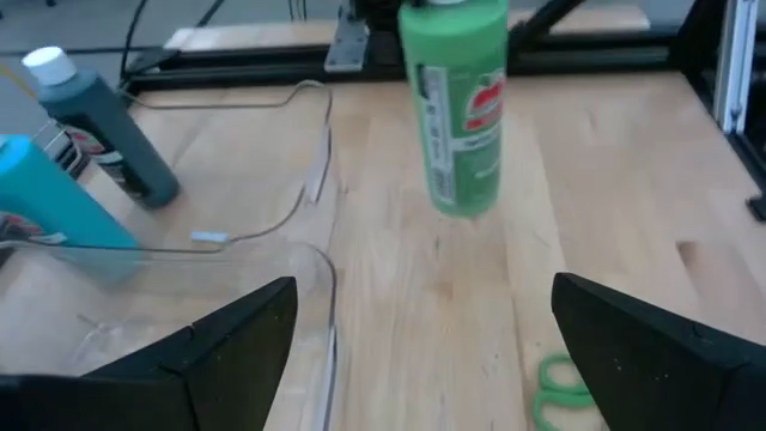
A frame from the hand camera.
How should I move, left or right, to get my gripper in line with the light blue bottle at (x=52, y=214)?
Left
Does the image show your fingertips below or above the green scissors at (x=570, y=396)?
Above
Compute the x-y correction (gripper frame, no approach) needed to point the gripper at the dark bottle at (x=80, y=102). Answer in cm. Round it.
Left: 26cm; up: 4cm
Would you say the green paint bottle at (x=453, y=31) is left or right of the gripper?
Right
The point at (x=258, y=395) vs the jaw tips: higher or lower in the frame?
Lower
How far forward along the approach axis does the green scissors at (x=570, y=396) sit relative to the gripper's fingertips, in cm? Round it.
About 11cm
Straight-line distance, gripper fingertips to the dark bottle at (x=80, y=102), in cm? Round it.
About 34cm
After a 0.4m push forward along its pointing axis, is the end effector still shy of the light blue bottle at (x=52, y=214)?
Nope
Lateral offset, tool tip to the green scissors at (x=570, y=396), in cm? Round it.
Right: 11cm
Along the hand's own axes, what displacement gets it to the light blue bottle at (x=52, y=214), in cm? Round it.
Left: 26cm; down: 4cm; forward: 17cm
